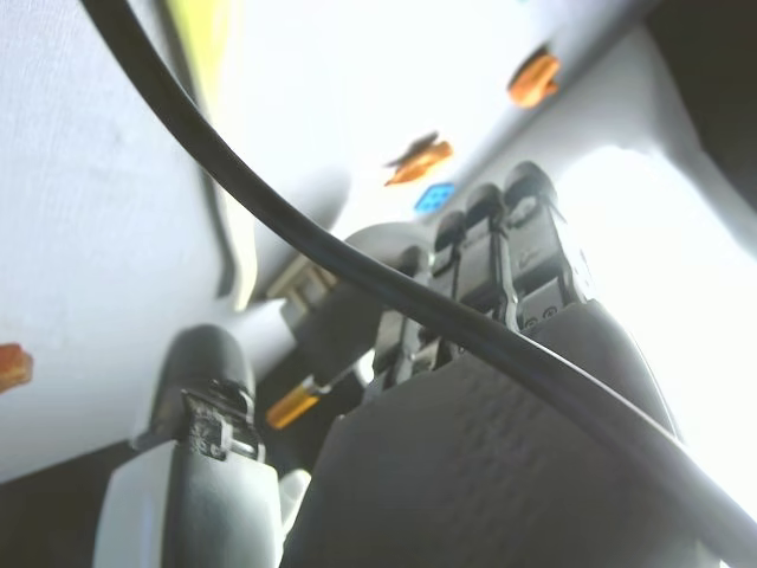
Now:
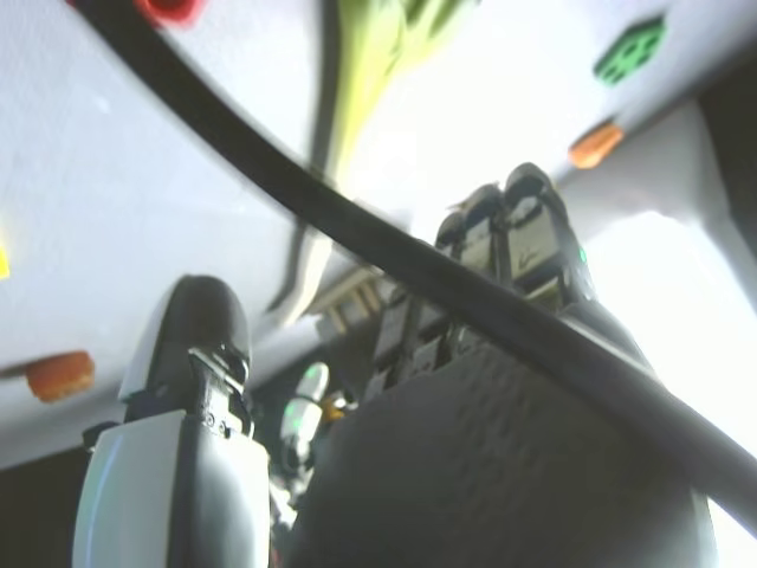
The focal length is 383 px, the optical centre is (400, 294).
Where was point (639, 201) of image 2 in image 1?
[597, 140]
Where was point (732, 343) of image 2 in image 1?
[718, 279]
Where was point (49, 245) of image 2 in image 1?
out of view
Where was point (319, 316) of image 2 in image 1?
[282, 301]
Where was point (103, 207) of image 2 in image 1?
out of view
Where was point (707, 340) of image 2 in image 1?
[691, 279]
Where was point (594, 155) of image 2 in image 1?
[534, 91]
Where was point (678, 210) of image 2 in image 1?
[637, 139]
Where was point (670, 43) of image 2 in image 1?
out of view
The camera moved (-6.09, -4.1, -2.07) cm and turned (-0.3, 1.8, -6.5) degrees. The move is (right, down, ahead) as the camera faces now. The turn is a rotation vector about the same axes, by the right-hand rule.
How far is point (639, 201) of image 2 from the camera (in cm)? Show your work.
In image 1: (597, 140)
Lens distortion: small
Without the rotation = (597, 140) rotated by (0.3, -1.8, 6.5) degrees = (598, 162)
Disparity in x = 598 - 639 = -41 px
Pixels from centre = 598 - 400 = 198 px
Depth = (focal length * move right - pixels from centre * move ahead) / disparity = (383 * (-6.09) - 198 * (-2.07)) / (-41) = (-2332.47 - (-409.86)) / (-41) = -1922.61 / (-41) = 46.9 cm
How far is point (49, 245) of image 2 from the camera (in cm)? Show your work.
In image 1: out of view, so can't triangulate
Depth by eye ~ 19.3 cm
